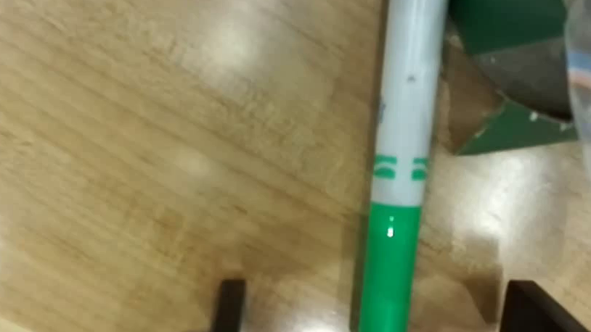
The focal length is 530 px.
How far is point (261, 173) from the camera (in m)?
0.156
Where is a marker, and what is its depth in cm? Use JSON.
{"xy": [417, 14], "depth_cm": 13.6}
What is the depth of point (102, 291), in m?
0.163
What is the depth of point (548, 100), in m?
0.128
